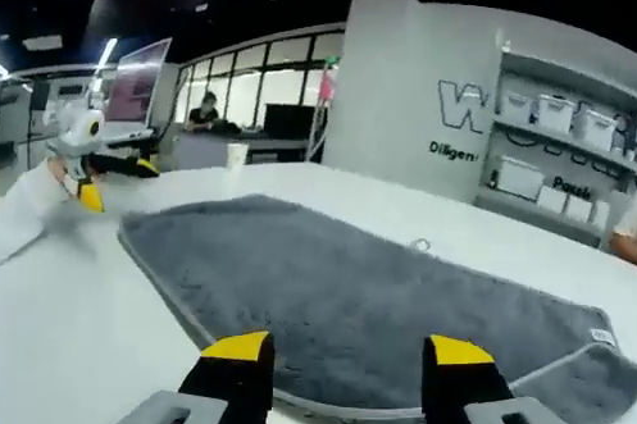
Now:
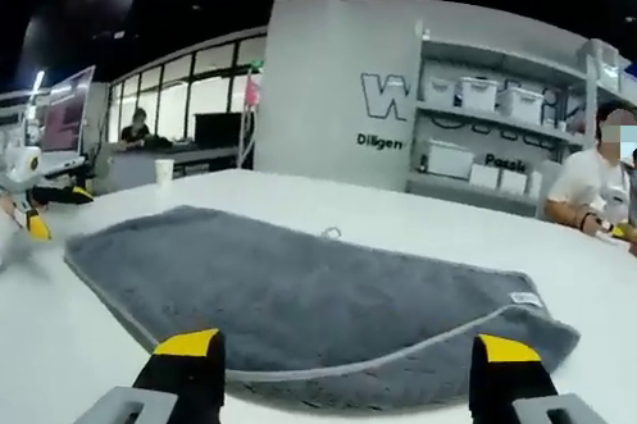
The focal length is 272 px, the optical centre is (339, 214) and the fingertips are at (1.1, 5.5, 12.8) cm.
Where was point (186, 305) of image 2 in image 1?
[261, 307]
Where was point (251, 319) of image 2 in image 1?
[343, 336]
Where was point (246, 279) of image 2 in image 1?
[332, 286]
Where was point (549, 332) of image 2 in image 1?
[627, 373]
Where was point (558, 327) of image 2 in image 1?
[634, 368]
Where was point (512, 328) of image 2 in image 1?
[595, 366]
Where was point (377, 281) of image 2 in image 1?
[470, 302]
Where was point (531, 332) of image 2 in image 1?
[611, 372]
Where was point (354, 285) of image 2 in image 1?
[447, 304]
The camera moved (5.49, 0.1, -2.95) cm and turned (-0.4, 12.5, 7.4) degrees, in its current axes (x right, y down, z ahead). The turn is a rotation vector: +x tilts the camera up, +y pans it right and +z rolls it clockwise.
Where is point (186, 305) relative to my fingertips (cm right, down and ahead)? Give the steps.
In image 1: (261, 307)
Lens distortion: too large to triangulate
Estimated depth ≈ 24.7 cm
Right of the camera ≈ -16.5 cm
Down from the camera ≈ 9.8 cm
From the fingertips = (right, down, depth) − fingertips = (-16.5, 9.8, 24.7) − (1.1, 5.5, 12.8) = (-17.6, 4.3, 11.9) cm
Would the fingertips close on that exact spot? no
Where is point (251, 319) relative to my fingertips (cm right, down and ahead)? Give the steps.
In image 1: (343, 336)
Lens distortion: too large to triangulate
Estimated depth ≈ 24.6 cm
Right of the camera ≈ -8.7 cm
Down from the camera ≈ 10.4 cm
From the fingertips = (right, down, depth) − fingertips = (-8.7, 10.4, 24.6) − (1.1, 5.5, 12.8) = (-9.8, 4.9, 11.8) cm
Would the fingertips close on that exact spot? no
